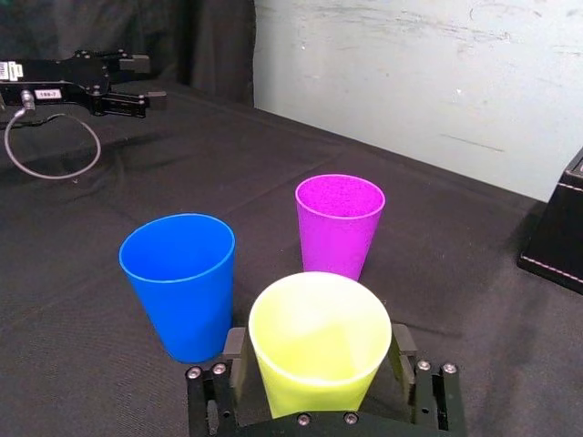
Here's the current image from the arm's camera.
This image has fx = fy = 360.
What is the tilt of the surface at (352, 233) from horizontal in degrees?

83 deg.

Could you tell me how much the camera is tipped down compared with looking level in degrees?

34 deg.

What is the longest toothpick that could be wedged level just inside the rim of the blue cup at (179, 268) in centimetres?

6.1 centimeters.

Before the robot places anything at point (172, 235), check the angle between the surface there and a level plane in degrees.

86 deg.

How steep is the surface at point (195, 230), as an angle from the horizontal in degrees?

87 deg.

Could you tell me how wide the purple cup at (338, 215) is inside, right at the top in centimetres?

6.3 centimeters.

